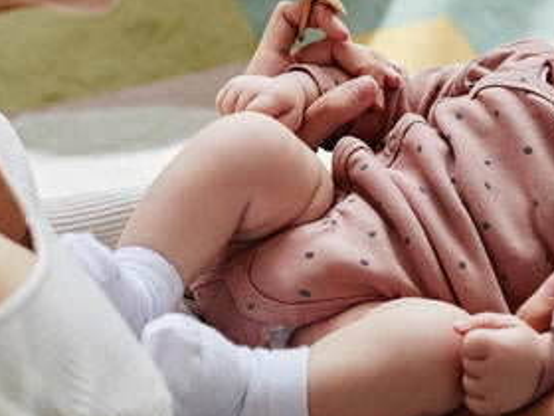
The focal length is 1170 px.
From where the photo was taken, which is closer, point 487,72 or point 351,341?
point 351,341

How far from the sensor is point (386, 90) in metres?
1.07

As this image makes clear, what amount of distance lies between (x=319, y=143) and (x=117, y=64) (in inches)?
30.1

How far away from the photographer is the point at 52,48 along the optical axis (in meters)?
1.75

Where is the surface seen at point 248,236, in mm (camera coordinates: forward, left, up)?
(946, 23, -23)

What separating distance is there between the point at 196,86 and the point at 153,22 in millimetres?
160

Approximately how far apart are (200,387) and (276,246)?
18 cm

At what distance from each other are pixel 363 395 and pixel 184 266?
0.17 m

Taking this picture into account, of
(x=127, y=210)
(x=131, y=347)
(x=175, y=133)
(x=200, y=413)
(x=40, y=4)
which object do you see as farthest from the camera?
(x=175, y=133)

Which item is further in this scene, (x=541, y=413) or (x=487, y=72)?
(x=487, y=72)

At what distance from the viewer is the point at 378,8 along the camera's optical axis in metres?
1.72

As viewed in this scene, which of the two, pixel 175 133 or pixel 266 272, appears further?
pixel 175 133

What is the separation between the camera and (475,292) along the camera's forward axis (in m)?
0.90

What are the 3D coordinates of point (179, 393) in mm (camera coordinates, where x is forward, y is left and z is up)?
(782, 65, -122)

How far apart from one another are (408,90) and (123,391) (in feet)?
1.84

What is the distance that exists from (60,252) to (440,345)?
11.9 inches

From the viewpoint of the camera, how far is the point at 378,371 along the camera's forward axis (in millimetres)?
811

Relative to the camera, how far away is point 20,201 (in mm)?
652

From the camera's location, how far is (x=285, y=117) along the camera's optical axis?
38.5 inches

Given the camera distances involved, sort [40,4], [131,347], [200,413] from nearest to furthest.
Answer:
[40,4]
[131,347]
[200,413]

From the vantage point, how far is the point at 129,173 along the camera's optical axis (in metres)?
1.57

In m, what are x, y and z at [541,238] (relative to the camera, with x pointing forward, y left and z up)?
(0.94, -0.21, -0.02)

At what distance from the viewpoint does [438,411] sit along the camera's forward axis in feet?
2.75
